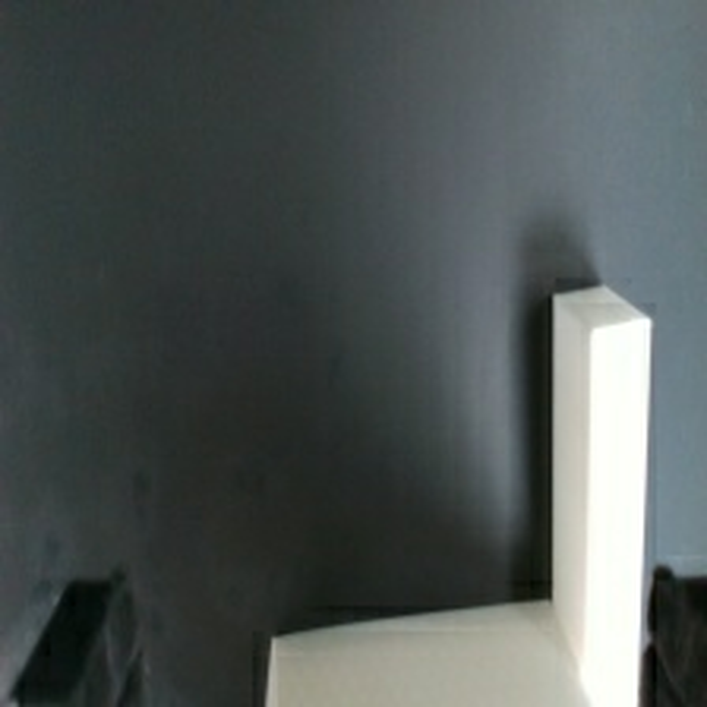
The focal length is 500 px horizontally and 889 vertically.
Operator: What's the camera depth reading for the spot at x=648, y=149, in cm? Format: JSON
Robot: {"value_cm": 19.2}
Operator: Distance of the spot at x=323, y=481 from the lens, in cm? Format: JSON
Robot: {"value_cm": 20.5}
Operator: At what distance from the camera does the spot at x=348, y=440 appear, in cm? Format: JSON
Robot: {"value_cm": 20.3}
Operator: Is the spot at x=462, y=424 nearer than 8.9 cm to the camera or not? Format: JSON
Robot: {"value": false}
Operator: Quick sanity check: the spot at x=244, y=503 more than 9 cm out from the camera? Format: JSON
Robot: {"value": true}
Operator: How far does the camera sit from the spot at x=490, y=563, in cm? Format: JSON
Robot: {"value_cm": 21.5}
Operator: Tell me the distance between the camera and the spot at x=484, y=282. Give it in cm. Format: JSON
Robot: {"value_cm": 19.6}
